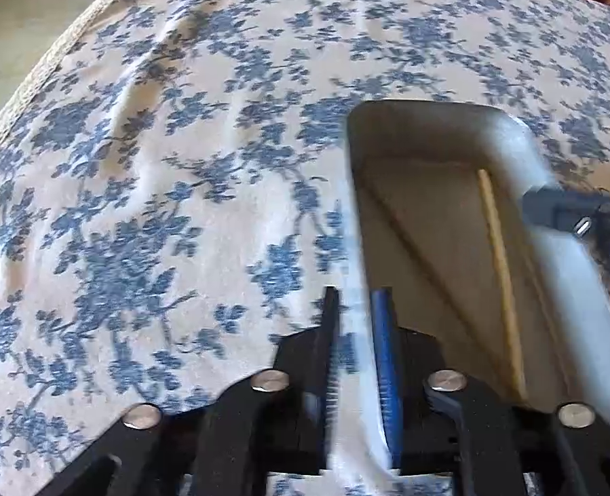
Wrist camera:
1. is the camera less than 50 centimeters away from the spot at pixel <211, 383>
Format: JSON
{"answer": true}
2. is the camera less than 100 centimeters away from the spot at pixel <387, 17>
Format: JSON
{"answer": true}
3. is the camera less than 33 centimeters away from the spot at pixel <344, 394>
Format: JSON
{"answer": true}
